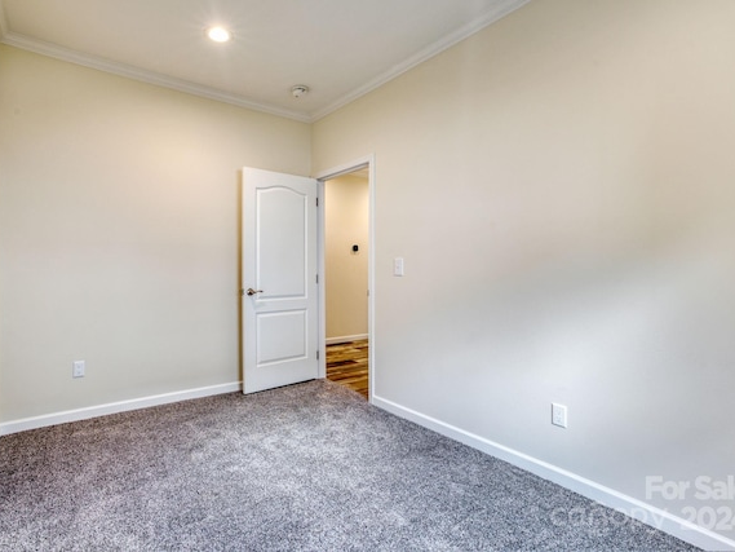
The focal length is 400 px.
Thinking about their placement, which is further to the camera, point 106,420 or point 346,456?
point 106,420

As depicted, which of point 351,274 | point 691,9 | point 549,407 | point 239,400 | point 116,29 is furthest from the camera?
point 351,274

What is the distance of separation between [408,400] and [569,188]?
1.85 m

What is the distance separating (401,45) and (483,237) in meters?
1.47

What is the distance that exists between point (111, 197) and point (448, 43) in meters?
2.70

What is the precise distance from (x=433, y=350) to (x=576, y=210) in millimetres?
1320

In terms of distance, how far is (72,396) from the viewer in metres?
2.92

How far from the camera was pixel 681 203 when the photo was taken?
1.69 m

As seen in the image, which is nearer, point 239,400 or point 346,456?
point 346,456

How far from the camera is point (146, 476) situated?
2.18 metres

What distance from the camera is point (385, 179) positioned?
321cm

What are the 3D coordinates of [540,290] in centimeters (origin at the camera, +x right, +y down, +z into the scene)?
(94, 8, 218)

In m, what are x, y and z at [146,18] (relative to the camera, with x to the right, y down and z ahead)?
(-1.36, -1.59, 2.46)

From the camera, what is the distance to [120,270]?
3.09 m

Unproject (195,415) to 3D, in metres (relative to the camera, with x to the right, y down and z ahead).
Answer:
(-1.32, 1.07, 3.05)

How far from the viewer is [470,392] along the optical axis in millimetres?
2568

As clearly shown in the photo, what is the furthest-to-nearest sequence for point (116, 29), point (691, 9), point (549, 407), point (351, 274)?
point (351, 274) → point (116, 29) → point (549, 407) → point (691, 9)

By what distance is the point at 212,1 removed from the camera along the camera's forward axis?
2302 mm

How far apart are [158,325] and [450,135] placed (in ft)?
8.89

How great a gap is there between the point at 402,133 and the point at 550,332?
5.96ft

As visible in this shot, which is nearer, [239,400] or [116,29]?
[116,29]

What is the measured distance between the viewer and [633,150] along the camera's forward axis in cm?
182

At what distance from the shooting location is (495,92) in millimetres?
2418
